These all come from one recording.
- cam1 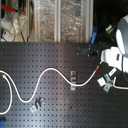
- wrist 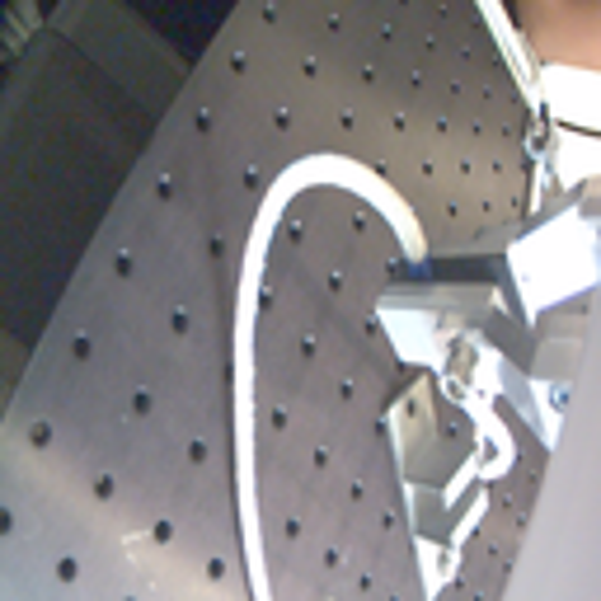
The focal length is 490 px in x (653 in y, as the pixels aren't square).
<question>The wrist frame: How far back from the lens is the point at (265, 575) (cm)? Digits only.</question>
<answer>18.1</answer>
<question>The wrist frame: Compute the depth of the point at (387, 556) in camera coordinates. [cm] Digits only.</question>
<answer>21.9</answer>
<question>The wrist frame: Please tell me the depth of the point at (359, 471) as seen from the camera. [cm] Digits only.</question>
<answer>21.0</answer>
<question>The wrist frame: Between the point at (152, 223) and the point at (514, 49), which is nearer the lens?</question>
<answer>point at (152, 223)</answer>
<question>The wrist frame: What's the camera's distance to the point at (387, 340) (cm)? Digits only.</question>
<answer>22.2</answer>
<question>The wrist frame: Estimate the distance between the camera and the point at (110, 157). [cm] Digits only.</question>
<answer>31.3</answer>
